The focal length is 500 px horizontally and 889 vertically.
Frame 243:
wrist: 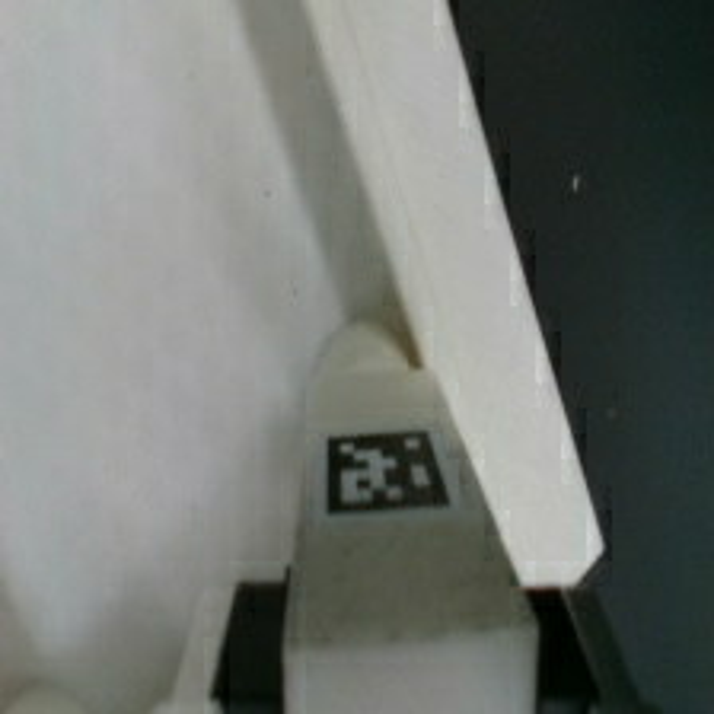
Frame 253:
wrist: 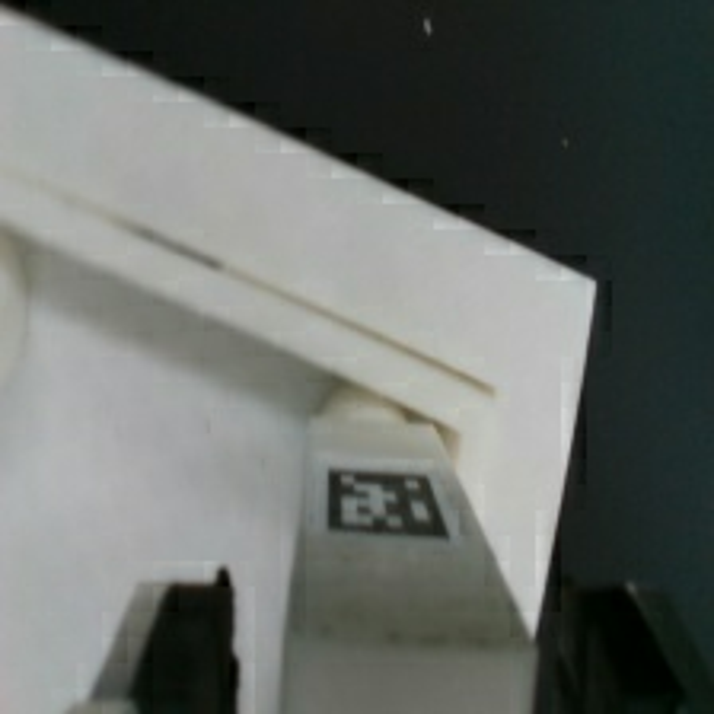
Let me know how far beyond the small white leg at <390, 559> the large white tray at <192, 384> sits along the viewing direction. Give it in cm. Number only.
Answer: 7.2
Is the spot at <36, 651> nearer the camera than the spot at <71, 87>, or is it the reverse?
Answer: spot at <71, 87>
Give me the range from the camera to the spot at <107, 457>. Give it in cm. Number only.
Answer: 14.5
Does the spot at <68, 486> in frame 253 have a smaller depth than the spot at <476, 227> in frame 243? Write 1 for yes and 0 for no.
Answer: 0
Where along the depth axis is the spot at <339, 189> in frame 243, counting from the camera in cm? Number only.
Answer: 14.1
